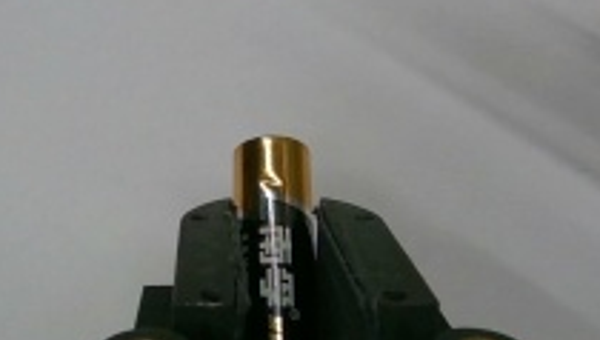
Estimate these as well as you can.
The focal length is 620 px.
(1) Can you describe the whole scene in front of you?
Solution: A black and gold battery with white lettering sits between my two dark gripper jaws at the bottom of the view. Behind it is a plain, pale grey background with some soft, blurry shadows towards the right.
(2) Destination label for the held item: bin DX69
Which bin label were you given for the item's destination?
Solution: DX69
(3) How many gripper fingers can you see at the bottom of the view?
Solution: Two
(4) Please give distance of the battery at <275, 287> from the spot at <498, 175>. I need it in cm.
Solution: 7.1
(5) In terms of distance to the camera, which is greater: the battery at <275, 287> or the spot at <321, 87>?
Solution: spot at <321, 87>
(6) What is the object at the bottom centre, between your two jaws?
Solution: A battery
